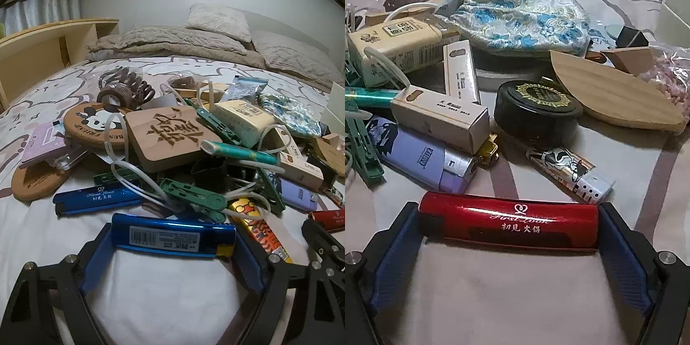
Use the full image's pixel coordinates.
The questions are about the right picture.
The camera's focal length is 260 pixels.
To pick up the red lighter seen at 510,222, how wide is it across?
2.0 centimeters

The floral pouch seen at 524,24 is how far from the red lighter seen at 510,222?
14.1 centimeters

In terms of depth, which comes first from the camera: the red lighter seen at 510,222 or the black round tin seen at 537,102?
The red lighter

Okay, the floral pouch seen at 524,24 versus the lilac lighter seen at 425,160: which one's closer to the camera?
The lilac lighter

